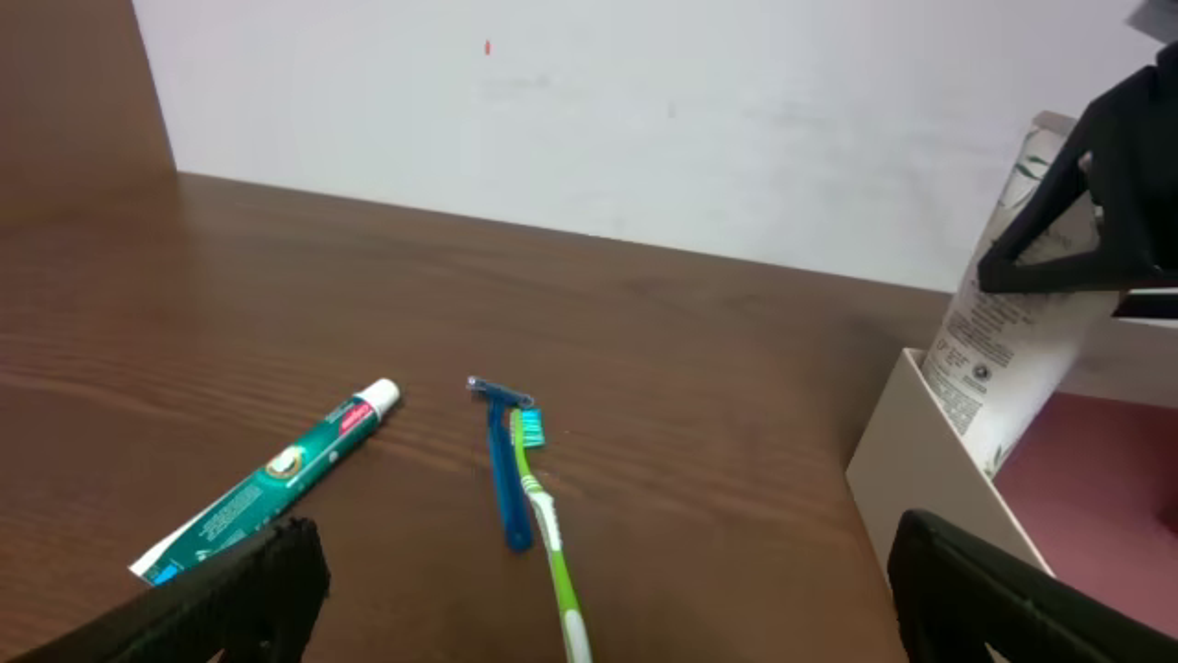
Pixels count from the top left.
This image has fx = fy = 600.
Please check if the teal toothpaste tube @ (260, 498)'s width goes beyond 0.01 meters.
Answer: yes
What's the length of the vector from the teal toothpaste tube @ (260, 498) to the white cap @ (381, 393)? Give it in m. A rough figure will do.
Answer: around 0.09 meters
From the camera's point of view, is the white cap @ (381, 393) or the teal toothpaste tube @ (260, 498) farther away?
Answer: the white cap
